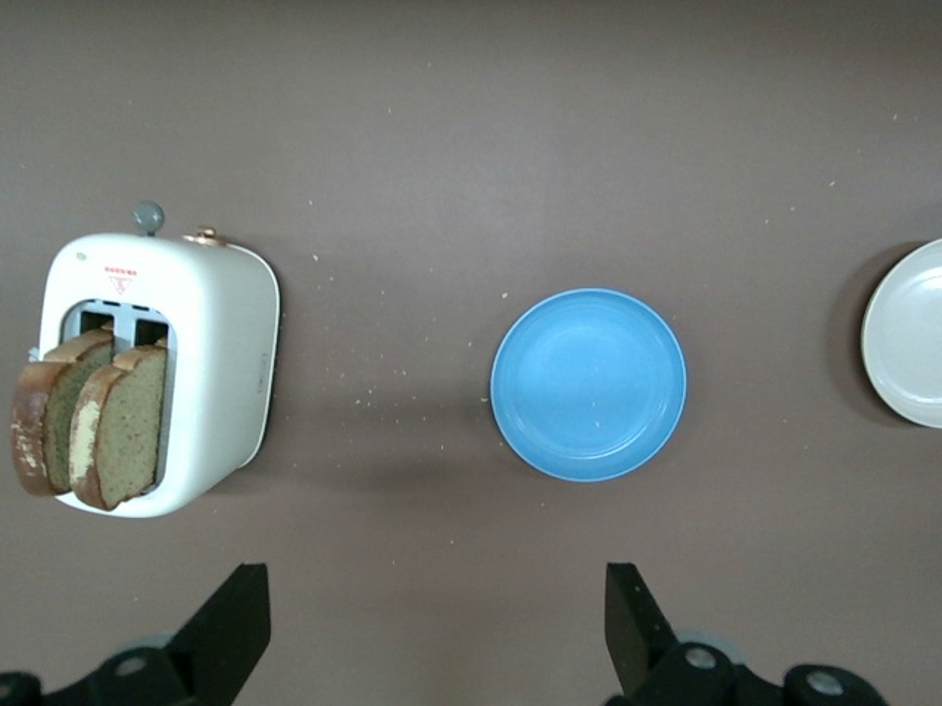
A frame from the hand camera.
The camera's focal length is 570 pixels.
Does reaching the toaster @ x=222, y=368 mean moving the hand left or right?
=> Left.
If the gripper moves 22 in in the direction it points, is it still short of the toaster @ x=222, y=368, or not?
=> No.
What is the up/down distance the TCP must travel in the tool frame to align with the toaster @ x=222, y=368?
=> 1.1 in up.
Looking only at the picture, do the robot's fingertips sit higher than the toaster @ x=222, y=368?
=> No.
